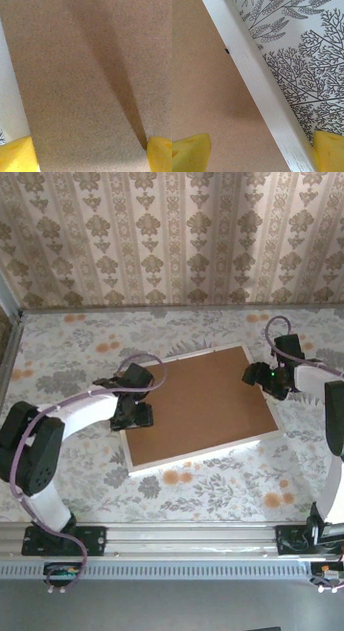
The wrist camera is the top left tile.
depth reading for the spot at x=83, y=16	87 millimetres
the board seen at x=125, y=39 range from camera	90 millimetres
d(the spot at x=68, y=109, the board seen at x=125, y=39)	48 millimetres
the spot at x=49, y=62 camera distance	91 millimetres
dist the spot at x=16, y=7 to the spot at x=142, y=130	91 millimetres
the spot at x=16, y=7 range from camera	84 millimetres
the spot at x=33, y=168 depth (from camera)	87 millimetres
